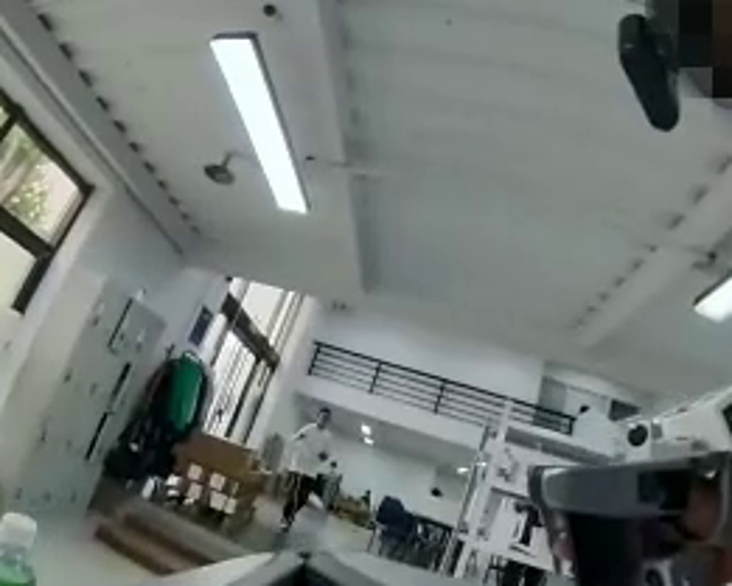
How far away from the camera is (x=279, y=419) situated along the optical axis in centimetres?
473.2

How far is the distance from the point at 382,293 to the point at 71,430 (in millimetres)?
2878

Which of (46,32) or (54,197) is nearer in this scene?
(46,32)

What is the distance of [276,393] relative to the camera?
15.614 ft

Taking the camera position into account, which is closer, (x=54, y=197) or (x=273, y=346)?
(x=54, y=197)

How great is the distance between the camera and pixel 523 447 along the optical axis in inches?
118.92

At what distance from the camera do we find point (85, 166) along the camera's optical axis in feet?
9.30

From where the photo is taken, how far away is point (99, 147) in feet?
9.01

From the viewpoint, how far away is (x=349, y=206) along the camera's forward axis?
2.72 metres

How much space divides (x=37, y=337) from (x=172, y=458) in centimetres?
194.7

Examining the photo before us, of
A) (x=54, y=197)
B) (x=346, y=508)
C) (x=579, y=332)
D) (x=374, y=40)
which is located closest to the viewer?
(x=374, y=40)

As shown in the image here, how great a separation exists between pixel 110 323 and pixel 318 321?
295.2 centimetres

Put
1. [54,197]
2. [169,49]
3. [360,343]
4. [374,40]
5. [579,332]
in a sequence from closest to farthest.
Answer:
[374,40]
[169,49]
[54,197]
[579,332]
[360,343]

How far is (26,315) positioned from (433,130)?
3.04 meters

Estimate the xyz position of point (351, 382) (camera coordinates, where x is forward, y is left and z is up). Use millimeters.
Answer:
(5034, 155, -1079)

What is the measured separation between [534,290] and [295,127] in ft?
7.04

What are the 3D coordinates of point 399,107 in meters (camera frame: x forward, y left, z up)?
(2.138, -0.186, 0.945)

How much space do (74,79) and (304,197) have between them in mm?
1807

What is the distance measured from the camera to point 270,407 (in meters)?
4.74

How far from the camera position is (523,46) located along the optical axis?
164.7 cm

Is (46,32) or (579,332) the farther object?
(579,332)

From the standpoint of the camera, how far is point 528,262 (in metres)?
3.01

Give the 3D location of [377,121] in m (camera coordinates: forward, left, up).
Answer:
(2.262, -0.075, 0.923)
